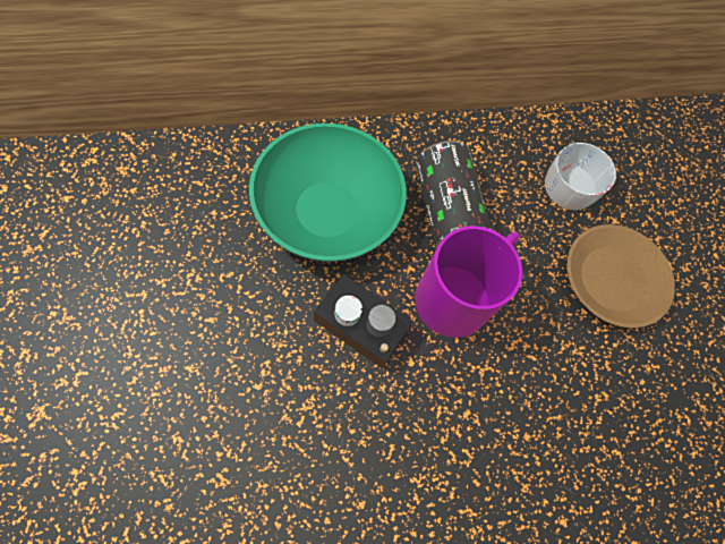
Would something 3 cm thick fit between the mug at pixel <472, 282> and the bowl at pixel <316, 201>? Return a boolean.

true

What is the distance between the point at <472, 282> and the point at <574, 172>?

approximately 22 cm

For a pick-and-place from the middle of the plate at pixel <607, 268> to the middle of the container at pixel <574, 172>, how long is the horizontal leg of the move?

approximately 13 cm

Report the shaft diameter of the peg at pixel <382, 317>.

approximately 3 cm

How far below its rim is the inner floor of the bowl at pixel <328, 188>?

approximately 5 cm

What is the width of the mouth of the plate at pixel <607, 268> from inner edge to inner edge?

approximately 12 cm

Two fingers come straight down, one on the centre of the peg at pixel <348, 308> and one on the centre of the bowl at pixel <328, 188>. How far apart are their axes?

approximately 14 cm

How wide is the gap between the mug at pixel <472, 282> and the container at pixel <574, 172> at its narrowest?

approximately 11 cm

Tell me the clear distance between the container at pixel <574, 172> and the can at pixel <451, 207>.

approximately 10 cm

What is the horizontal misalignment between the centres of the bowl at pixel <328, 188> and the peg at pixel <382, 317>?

approximately 16 cm

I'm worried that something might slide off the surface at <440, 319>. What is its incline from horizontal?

approximately 90 deg

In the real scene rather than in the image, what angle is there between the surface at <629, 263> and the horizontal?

approximately 0 deg

